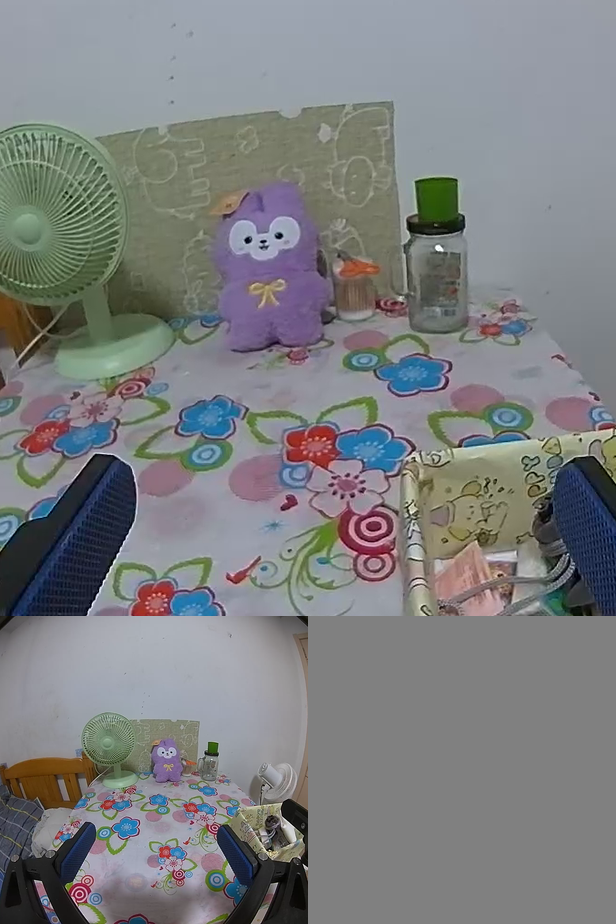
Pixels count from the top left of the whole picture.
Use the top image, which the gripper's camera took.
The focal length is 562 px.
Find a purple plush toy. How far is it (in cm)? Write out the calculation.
Position in the image: (268, 268)
Endpoints: (219, 270), (318, 264)
Span in the image = sqrt((318 - 219)**2 + (270 - 264)**2) = 99 px
Actual span ~ 12.6 cm
Depth = focal length * actual span / span in the image = 562 * 12.6 / 99 = 71.5 cm
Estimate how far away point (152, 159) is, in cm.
74.7
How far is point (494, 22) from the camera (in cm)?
68.9
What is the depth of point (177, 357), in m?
0.698
